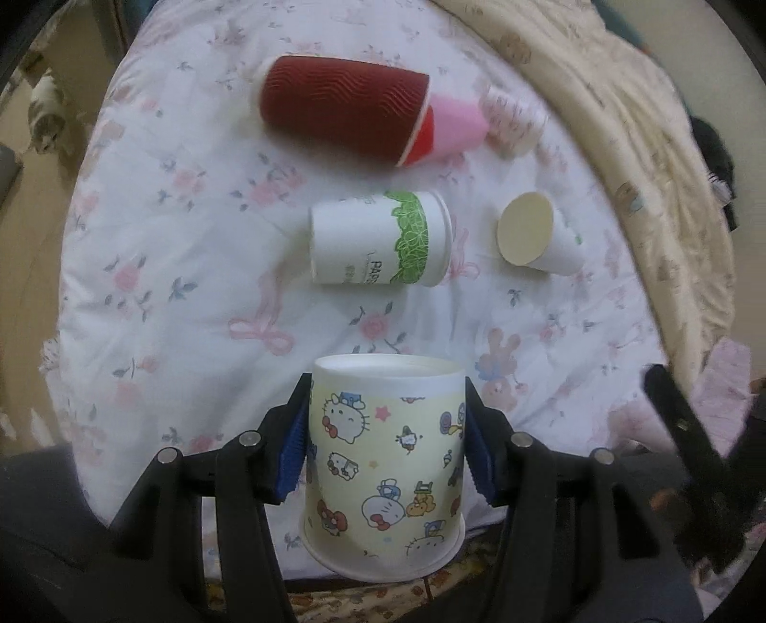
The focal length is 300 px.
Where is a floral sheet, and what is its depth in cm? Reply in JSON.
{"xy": [191, 249], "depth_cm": 17.7}
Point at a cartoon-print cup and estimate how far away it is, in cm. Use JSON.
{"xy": [385, 460], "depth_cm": 7.4}
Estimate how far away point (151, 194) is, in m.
0.166
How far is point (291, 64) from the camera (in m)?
0.154
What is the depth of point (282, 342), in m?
0.196
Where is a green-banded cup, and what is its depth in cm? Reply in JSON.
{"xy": [377, 244], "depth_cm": 17.0}
